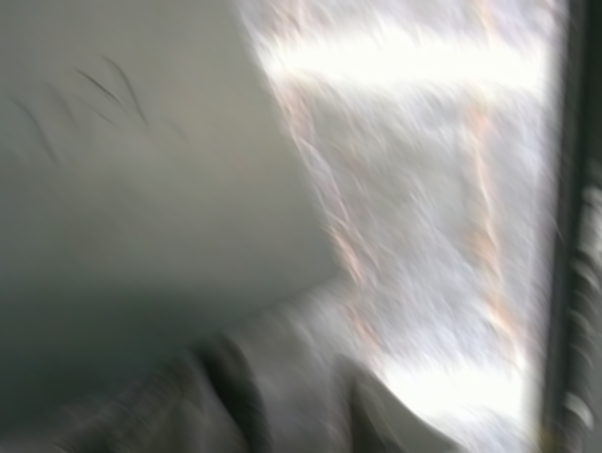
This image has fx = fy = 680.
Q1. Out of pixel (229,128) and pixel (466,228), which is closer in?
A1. pixel (229,128)

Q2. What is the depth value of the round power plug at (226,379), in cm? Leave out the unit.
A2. 13.8

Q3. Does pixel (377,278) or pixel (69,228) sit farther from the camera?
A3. pixel (377,278)

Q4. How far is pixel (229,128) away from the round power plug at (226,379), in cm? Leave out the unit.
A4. 5.2

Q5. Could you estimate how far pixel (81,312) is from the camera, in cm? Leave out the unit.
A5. 11.6

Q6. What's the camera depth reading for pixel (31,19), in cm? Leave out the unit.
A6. 11.7

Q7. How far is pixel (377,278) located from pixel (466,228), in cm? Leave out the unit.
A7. 2.4

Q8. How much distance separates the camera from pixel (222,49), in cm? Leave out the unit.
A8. 12.2

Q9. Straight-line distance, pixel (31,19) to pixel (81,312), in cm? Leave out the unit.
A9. 5.1

